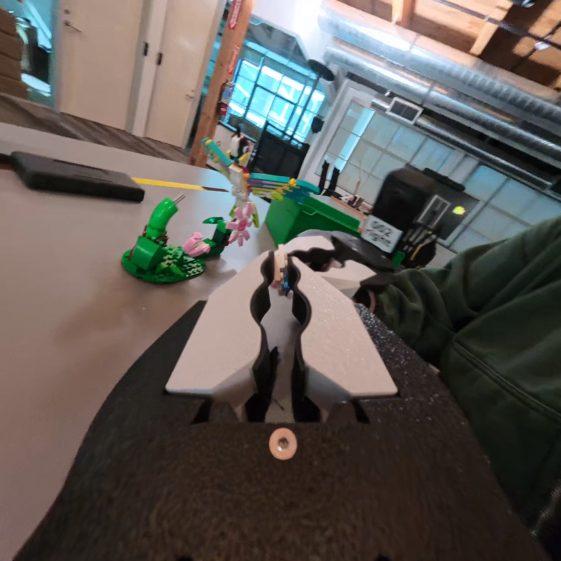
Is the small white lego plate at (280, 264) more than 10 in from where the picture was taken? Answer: Nope
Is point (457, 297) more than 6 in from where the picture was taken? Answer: Yep
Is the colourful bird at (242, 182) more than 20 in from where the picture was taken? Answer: Nope
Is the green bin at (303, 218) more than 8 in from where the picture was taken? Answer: Yep
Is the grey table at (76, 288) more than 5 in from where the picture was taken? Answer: Yep
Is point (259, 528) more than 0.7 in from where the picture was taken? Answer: Yep
